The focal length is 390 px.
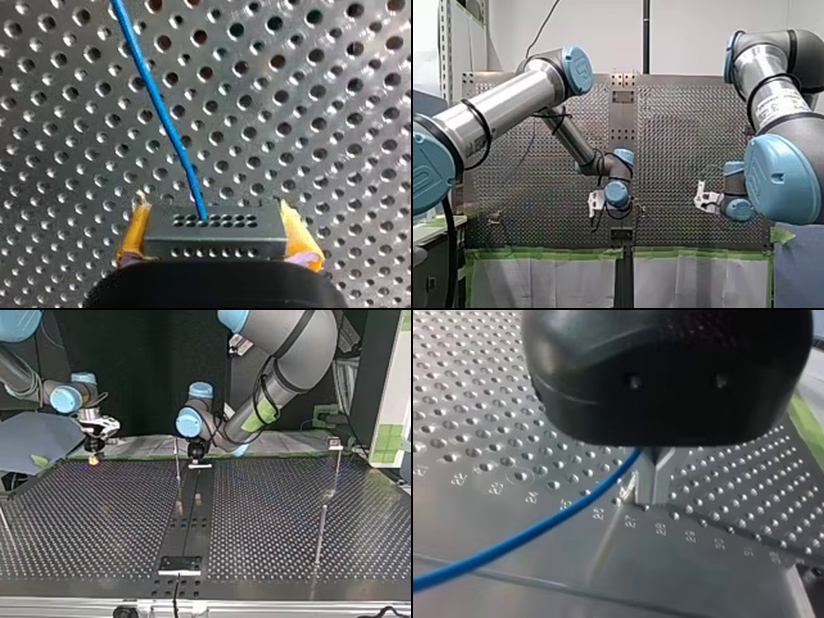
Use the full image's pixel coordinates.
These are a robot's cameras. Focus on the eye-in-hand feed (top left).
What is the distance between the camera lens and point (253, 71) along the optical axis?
21.6 centimetres

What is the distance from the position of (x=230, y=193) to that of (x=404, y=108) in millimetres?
115

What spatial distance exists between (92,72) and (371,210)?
0.636 feet

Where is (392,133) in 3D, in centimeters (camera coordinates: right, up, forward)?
(10.9, 1.2, 22.7)

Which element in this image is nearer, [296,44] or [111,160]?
[296,44]

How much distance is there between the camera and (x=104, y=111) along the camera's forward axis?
23.3 cm

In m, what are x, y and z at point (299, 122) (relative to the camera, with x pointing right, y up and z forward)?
(0.056, 0.018, 0.227)

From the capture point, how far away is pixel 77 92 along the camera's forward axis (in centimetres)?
23.5

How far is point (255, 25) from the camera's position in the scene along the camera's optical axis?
0.675 feet

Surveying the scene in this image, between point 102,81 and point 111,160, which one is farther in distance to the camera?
point 111,160

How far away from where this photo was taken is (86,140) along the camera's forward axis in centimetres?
24.3

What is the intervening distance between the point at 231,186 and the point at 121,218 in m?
0.081

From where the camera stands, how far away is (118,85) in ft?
0.740

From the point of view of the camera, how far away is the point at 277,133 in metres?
0.232

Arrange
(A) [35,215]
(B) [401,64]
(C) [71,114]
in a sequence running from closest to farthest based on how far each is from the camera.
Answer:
(B) [401,64] → (C) [71,114] → (A) [35,215]

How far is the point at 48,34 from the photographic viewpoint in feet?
0.708
